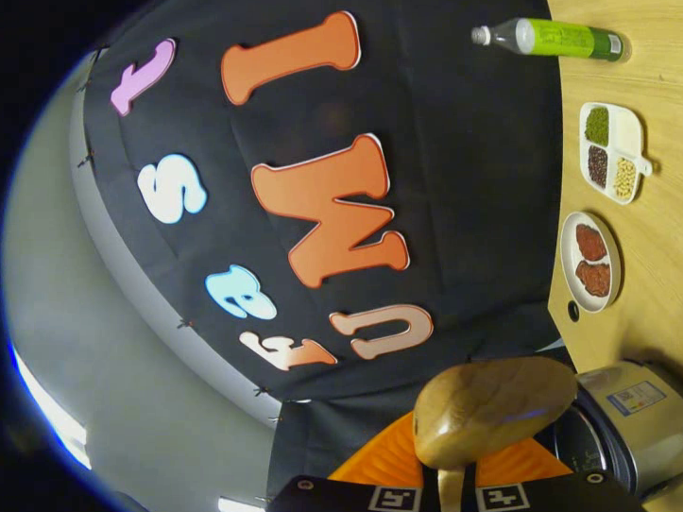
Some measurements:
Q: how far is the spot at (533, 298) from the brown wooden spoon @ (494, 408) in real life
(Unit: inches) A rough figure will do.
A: Estimated: 36 in.
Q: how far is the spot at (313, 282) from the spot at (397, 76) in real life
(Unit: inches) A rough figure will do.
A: Estimated: 25 in.
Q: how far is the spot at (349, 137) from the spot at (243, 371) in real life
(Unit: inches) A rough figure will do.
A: Estimated: 51 in.
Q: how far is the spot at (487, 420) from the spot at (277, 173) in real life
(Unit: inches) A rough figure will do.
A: Estimated: 28 in.
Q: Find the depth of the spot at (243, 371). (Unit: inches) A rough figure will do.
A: 53 in or so.
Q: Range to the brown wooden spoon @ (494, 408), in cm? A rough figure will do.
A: Close to 7 cm.
